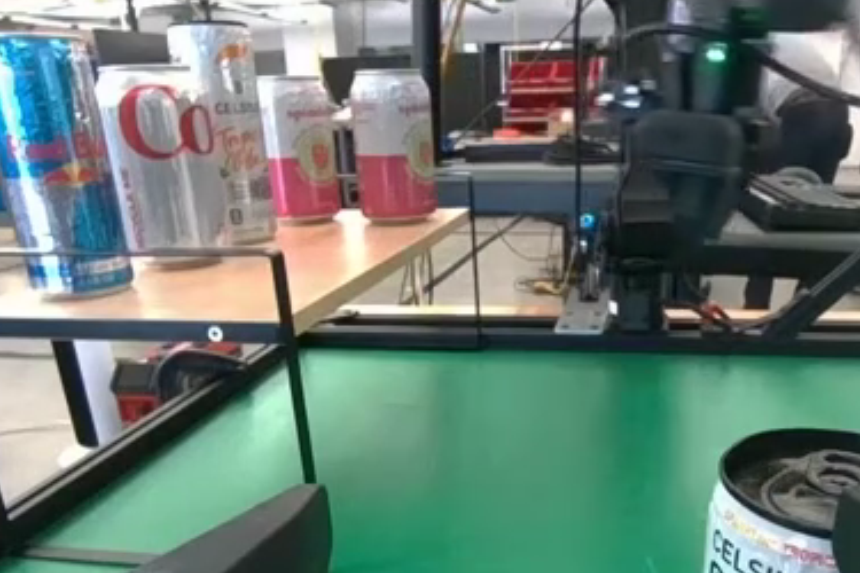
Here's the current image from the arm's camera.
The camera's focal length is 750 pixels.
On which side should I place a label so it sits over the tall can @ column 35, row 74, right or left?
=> Left
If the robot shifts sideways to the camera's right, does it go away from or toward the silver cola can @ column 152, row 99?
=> Away from
